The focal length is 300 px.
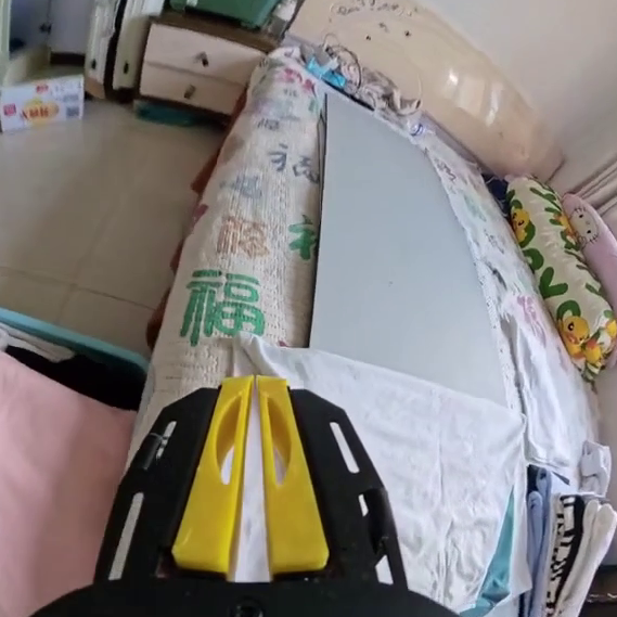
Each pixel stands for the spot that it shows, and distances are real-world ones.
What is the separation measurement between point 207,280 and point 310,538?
39.9 centimetres

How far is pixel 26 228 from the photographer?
2.676ft

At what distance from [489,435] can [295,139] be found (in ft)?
2.707

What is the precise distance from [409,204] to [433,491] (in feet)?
2.435

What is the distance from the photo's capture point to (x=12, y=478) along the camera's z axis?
0.224 m

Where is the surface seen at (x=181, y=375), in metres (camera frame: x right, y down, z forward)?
(-0.147, 0.075, 0.327)

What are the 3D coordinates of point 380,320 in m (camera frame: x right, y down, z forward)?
(0.119, 0.017, 0.505)

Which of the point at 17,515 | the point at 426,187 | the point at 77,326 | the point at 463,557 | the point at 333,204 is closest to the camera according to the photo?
the point at 17,515

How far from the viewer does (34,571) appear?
173 mm

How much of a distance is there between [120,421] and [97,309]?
0.640m

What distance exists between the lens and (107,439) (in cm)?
32.2

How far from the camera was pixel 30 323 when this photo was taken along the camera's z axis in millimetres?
428

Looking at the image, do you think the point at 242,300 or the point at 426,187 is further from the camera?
the point at 426,187

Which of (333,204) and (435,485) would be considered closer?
(435,485)

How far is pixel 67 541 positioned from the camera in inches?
8.77

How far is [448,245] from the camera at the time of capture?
2.799 ft

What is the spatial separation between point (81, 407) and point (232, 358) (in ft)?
0.764

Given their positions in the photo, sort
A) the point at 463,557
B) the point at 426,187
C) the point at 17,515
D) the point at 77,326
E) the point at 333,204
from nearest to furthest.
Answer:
1. the point at 17,515
2. the point at 463,557
3. the point at 333,204
4. the point at 77,326
5. the point at 426,187

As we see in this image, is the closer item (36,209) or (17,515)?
(17,515)

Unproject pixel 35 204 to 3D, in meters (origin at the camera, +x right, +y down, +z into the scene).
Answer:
(-1.049, -0.492, 0.879)

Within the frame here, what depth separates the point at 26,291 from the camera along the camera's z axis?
28.22 inches

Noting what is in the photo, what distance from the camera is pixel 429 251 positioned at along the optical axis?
0.757 m
